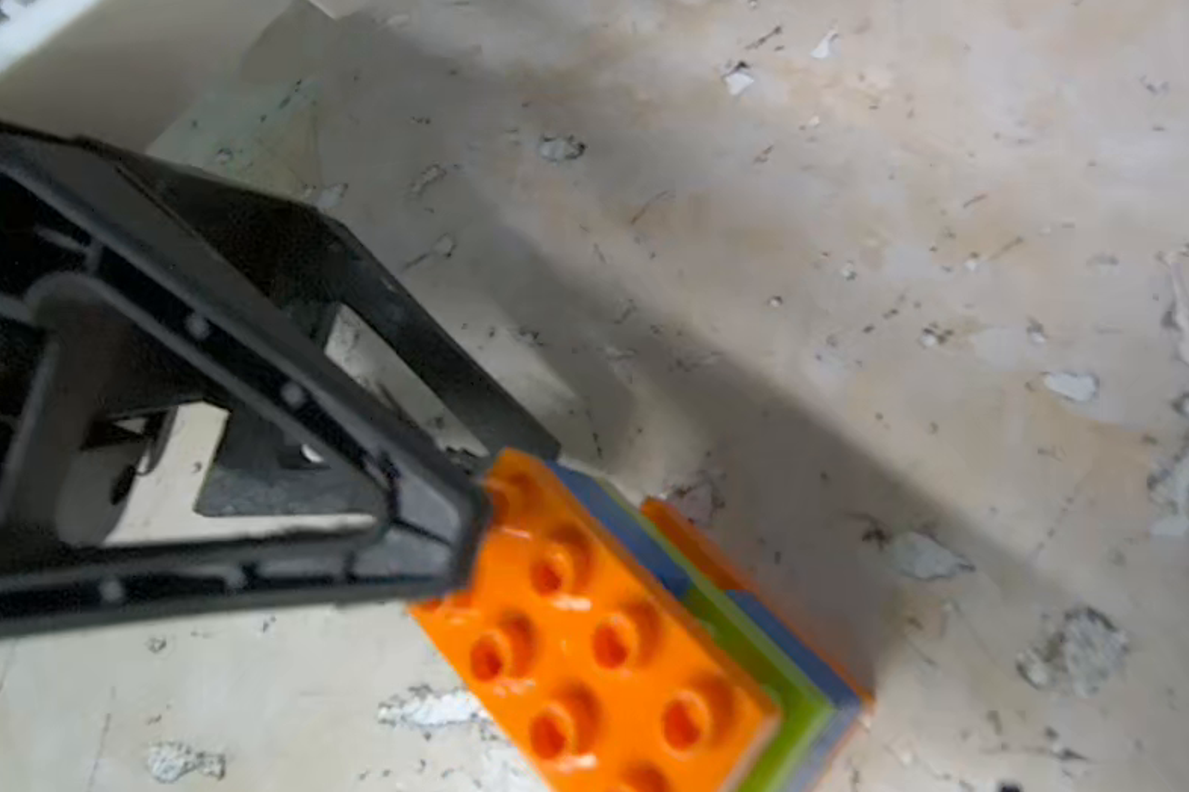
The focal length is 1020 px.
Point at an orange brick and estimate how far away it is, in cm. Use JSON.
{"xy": [587, 661], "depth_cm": 15.6}
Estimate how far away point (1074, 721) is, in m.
0.192
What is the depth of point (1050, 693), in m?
0.195
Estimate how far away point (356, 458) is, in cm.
13.5
